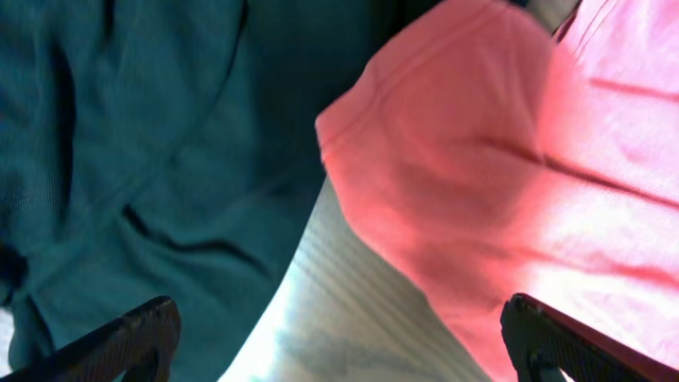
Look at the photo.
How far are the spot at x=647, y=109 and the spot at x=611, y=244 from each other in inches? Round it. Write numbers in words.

Four inches

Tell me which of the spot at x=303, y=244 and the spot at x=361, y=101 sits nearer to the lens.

The spot at x=361, y=101

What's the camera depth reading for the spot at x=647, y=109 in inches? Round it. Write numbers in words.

Nine inches

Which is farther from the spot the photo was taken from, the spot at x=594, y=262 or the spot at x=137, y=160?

The spot at x=594, y=262

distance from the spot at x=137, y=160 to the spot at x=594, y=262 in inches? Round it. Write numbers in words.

Twelve inches

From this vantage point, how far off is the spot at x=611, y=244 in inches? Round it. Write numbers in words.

Nine inches

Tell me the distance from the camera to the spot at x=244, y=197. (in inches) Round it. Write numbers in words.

Seven inches

